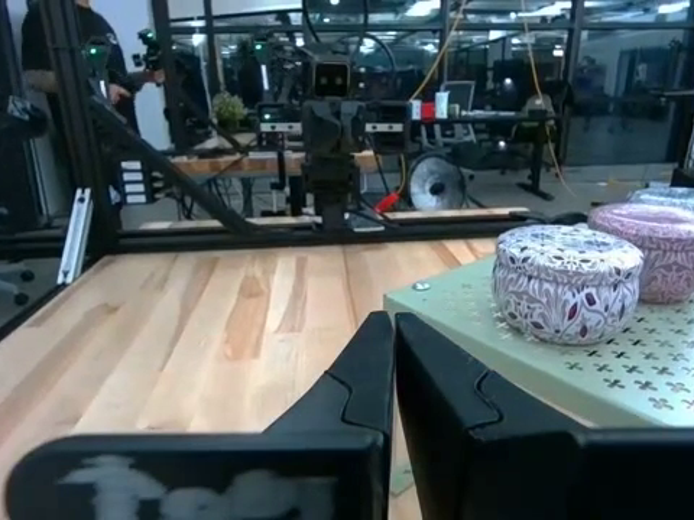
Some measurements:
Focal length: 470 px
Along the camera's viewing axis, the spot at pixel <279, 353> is 45.9 cm out.
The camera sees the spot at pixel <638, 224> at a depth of 23.1 cm.
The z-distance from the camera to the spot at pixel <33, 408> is 38.8 cm.
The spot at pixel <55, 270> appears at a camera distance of 68.4 cm.
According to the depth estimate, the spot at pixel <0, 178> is 279.2 cm from the camera.
